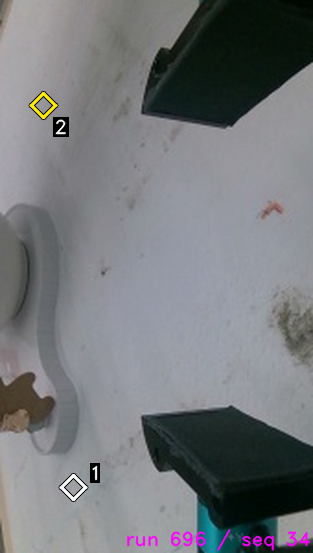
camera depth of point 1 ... 279 millimetres
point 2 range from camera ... 433 millimetres
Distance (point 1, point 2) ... 369 millimetres
